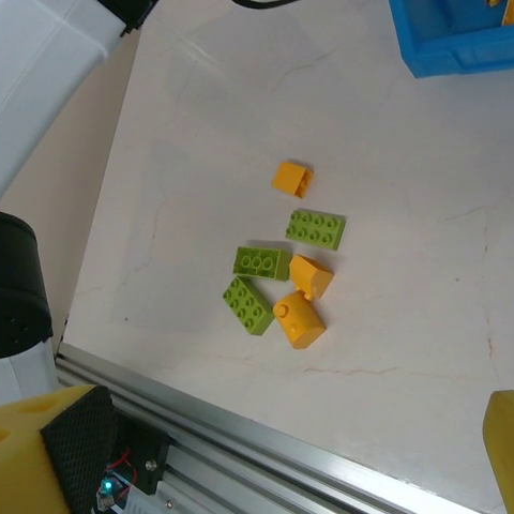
### Which side should the gripper move toward to increase its distance from the blue bin seen at 449,42?
Left.

### Should the gripper move right or left so that it ends up closer to the outer green brick seen at 263,262?
Left.

### Is 10 cm of forward travel enough to carry the fingertips beyond the point where they line up with the blue bin seen at 449,42?
No.

